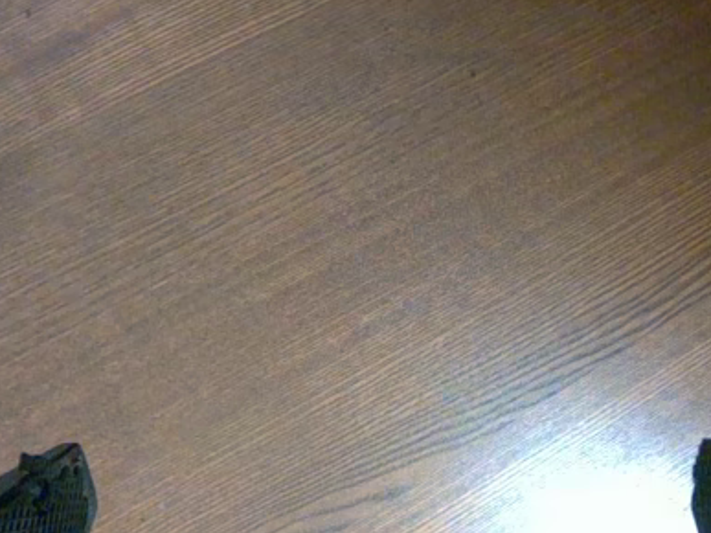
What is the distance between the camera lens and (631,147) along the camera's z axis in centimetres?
37.5

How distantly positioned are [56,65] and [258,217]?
14.8 cm

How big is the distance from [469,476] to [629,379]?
0.115 meters

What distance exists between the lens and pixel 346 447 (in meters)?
0.339

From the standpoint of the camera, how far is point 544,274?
36.0 centimetres

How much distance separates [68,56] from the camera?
353 mm

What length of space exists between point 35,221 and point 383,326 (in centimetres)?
20.5

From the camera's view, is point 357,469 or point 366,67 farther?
point 366,67

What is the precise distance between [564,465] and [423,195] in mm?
181

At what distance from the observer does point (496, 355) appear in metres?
0.352

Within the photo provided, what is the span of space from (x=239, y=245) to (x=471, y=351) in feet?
0.490

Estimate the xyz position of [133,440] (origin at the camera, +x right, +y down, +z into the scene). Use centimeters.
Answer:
(-12.1, 9.5, 33.1)

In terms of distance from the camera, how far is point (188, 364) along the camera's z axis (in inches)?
13.32

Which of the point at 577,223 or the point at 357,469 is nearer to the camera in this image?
the point at 357,469

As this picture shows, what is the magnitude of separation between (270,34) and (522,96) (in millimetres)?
162

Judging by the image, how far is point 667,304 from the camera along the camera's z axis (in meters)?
0.365

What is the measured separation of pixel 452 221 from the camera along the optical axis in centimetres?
36.0

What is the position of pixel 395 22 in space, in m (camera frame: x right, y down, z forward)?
(0.026, -0.154, 0.372)

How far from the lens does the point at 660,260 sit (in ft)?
1.206

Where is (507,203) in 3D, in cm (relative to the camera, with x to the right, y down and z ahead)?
(9.4, -3.9, 36.4)
